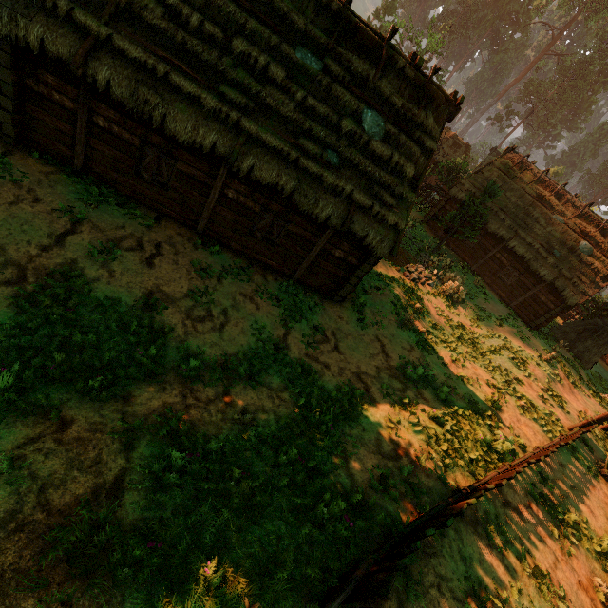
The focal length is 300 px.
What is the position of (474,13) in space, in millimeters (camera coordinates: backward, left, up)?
(-58156, -32622, 55521)

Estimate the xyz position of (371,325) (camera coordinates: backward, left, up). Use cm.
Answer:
(-1302, -291, -92)

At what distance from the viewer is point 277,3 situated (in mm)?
8945

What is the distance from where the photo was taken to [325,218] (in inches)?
399

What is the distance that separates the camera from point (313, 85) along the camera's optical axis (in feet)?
31.2

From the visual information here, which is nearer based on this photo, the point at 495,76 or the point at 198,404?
the point at 198,404

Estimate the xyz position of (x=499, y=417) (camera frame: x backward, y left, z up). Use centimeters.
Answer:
(-1117, -717, -417)

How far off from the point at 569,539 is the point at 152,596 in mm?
10384

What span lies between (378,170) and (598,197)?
79997 millimetres

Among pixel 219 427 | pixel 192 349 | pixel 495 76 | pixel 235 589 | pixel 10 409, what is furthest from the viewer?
pixel 495 76

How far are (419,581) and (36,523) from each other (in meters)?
5.76

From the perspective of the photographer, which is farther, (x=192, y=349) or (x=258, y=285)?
(x=258, y=285)

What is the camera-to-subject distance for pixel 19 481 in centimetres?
372

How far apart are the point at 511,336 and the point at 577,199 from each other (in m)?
13.5

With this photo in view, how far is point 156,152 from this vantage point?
363 inches

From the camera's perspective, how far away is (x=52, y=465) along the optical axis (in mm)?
4121

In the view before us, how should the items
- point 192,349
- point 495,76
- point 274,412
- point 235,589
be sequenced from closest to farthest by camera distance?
point 235,589 → point 274,412 → point 192,349 → point 495,76

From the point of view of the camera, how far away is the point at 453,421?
9.27 metres

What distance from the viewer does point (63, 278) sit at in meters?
7.25

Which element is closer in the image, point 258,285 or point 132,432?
point 132,432

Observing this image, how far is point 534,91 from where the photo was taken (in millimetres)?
56719

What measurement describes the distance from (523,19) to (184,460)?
302ft

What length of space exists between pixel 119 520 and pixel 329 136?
10487 millimetres
